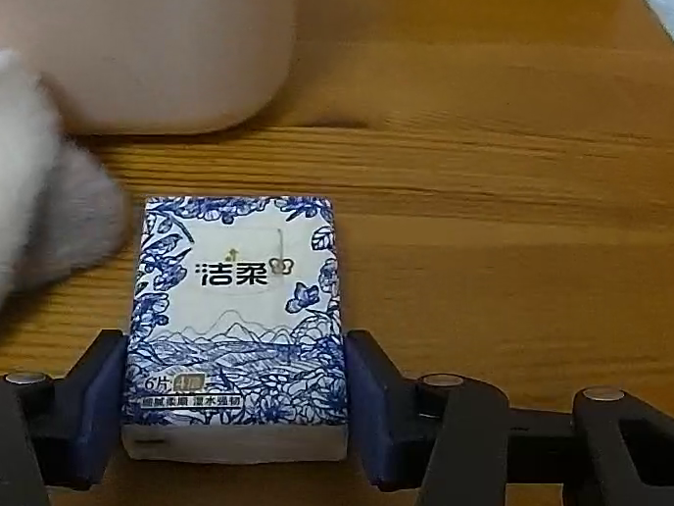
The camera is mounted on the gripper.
Is a finger opening of 6 centimetres too small for the blue tissue pack? Answer in JSON.
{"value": false}

Horizontal centring check: should the blue tissue pack move left or right, with the camera held still? Answer in JSON.
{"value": "right"}

